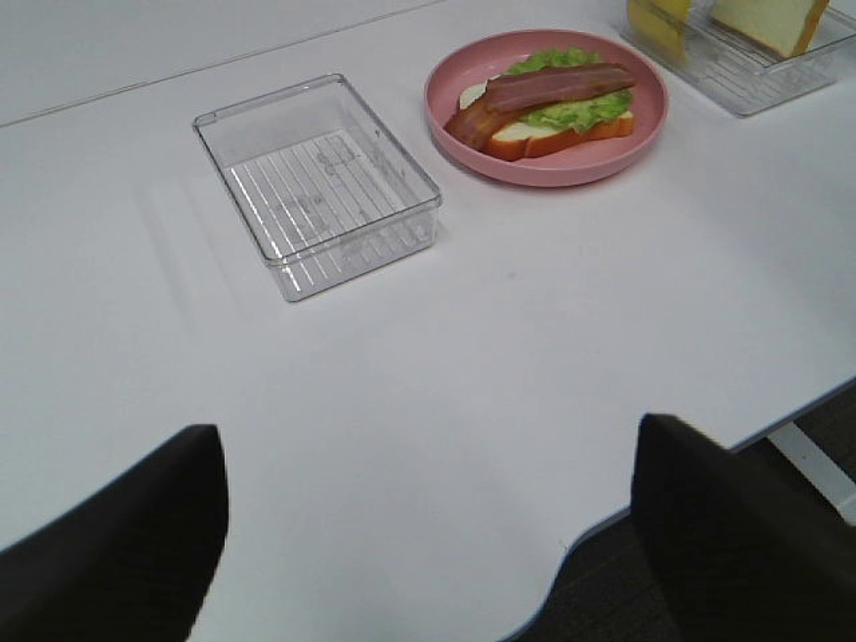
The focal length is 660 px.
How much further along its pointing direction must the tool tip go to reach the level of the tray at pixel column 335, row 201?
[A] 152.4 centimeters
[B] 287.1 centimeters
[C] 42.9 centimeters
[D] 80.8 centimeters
C

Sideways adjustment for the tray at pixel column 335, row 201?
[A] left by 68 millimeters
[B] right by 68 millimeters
A

